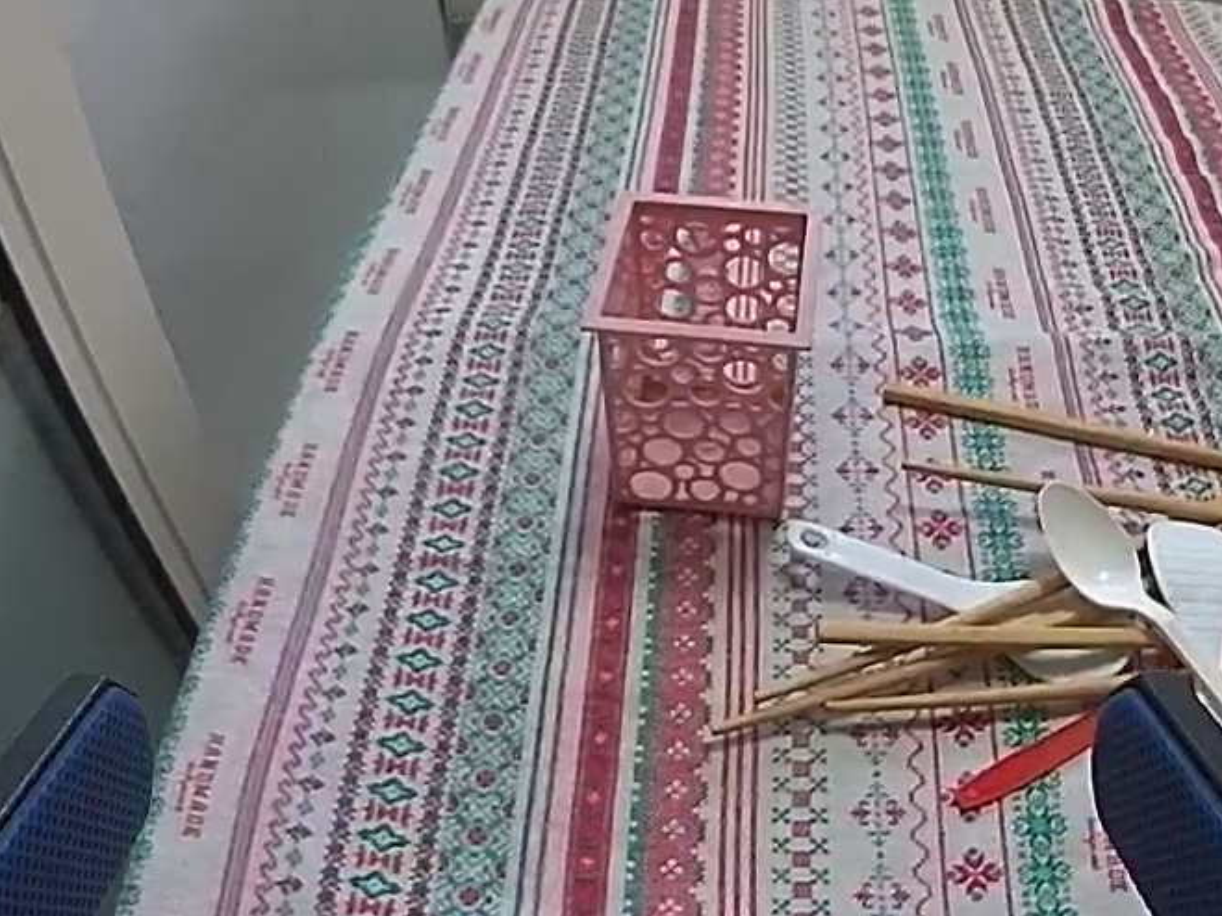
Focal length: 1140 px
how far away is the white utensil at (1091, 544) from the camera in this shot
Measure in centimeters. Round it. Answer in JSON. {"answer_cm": 40}
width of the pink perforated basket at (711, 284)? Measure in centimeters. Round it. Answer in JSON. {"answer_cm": 7}
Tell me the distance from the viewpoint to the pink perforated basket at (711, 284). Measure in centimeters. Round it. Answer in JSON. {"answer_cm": 43}
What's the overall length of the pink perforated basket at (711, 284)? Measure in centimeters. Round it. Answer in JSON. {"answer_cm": 12}
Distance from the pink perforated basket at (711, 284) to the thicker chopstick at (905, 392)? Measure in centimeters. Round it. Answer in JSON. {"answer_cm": 11}
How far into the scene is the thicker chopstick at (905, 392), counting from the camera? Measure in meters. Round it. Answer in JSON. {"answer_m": 0.49}
